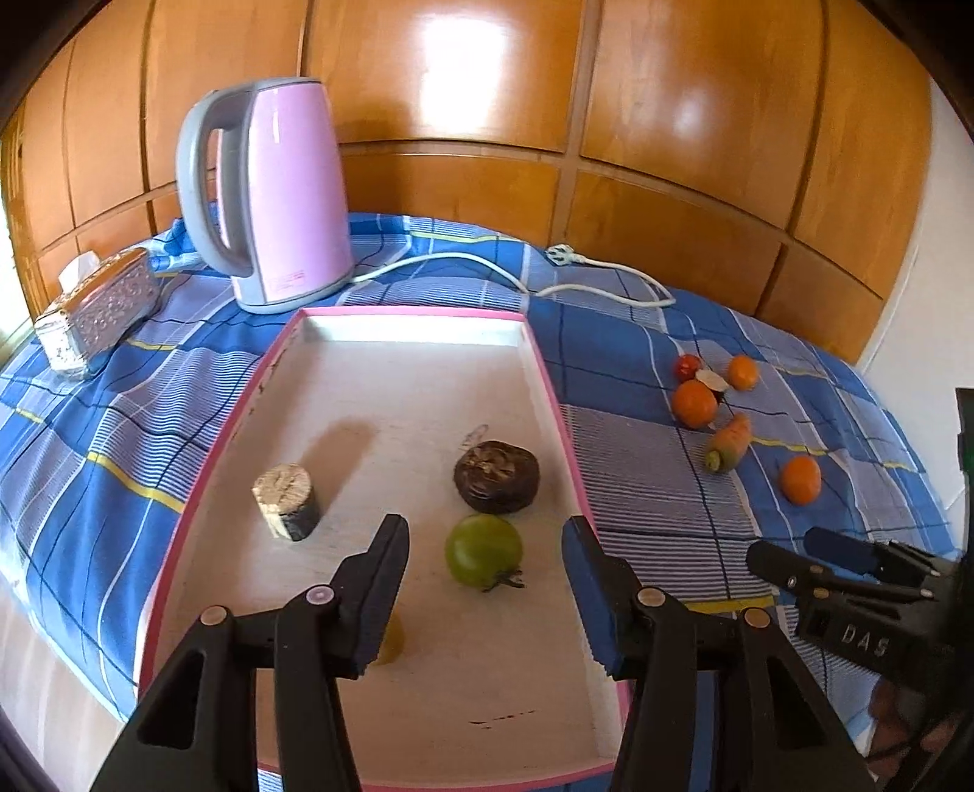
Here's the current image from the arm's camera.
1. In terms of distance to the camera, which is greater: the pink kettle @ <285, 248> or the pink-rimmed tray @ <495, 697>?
pink kettle
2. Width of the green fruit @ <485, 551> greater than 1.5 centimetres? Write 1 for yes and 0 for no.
1
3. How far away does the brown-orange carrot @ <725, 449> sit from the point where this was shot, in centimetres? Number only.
22
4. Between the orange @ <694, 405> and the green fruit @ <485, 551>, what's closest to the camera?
green fruit
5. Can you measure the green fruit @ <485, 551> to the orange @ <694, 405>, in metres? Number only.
0.21
